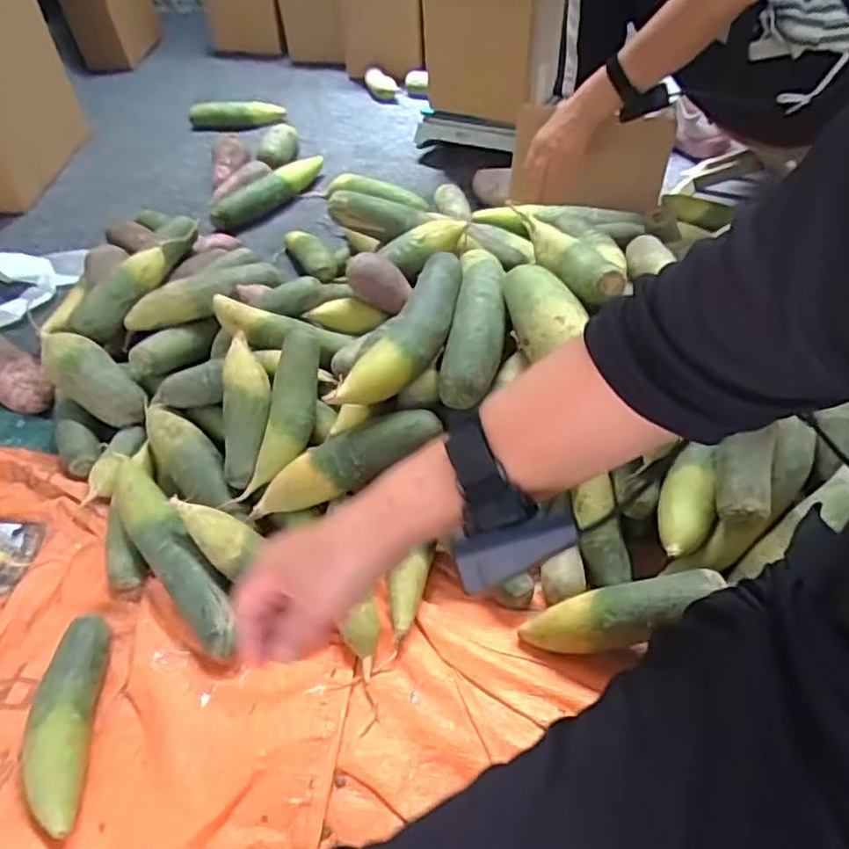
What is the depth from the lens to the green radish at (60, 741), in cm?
68.4
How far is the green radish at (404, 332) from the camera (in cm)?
78.8
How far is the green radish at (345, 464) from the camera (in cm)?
76.8
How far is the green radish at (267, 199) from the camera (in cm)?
128.8
